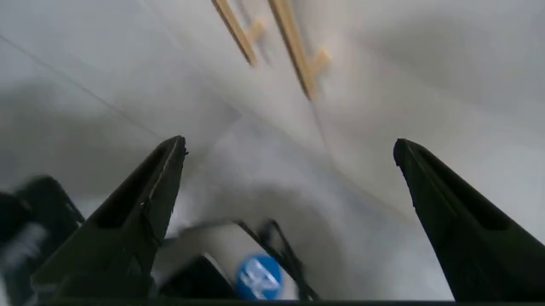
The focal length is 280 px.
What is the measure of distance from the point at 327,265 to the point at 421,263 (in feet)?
0.718

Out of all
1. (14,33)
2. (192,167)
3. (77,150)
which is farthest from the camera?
(192,167)

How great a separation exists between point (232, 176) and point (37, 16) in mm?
579

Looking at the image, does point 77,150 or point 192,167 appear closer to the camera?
point 77,150

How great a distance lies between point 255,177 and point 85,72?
19.57 inches

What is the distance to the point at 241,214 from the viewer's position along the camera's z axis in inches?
32.55

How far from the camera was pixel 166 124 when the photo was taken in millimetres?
769

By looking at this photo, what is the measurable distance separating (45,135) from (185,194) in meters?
0.428

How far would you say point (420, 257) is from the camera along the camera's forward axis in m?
0.652

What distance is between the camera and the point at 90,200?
0.732m

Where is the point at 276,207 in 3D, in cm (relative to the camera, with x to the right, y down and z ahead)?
(1.1, 15.8, 79.9)

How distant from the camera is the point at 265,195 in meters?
0.822

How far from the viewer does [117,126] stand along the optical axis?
0.671 metres

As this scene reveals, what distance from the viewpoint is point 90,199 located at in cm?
73.0

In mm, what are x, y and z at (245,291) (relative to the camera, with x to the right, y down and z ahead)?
(-51, 265, 532)

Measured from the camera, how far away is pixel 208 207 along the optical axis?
34.33 inches

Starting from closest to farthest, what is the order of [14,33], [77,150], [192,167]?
[14,33] → [77,150] → [192,167]

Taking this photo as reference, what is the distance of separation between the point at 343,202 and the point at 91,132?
641 mm

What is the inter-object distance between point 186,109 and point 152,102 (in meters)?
0.102

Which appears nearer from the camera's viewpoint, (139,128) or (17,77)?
(17,77)

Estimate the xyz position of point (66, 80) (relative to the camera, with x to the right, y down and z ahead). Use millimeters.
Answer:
(-402, -142, 540)

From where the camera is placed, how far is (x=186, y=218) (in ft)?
2.921

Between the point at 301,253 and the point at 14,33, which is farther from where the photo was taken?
the point at 301,253
